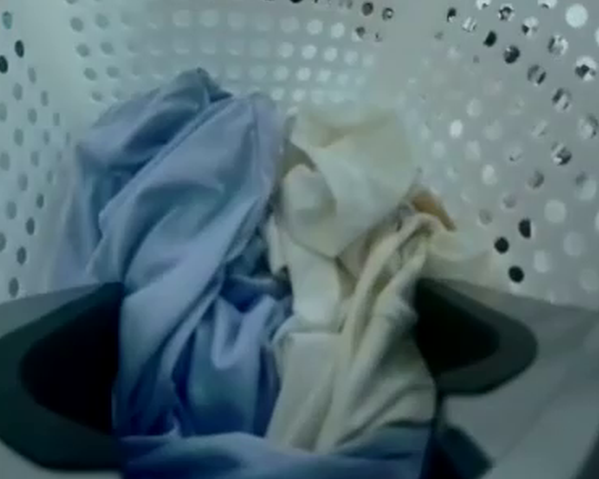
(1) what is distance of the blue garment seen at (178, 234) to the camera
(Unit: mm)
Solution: I'd say 82 millimetres.
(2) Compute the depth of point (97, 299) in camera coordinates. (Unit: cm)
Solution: Looks like 6.4 centimetres.
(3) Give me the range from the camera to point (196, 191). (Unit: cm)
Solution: I'd estimate 8.3 centimetres.
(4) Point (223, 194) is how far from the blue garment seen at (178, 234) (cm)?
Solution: The distance is about 2.2 centimetres.
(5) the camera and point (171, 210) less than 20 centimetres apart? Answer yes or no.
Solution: Yes
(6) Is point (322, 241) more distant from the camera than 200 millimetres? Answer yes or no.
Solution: No
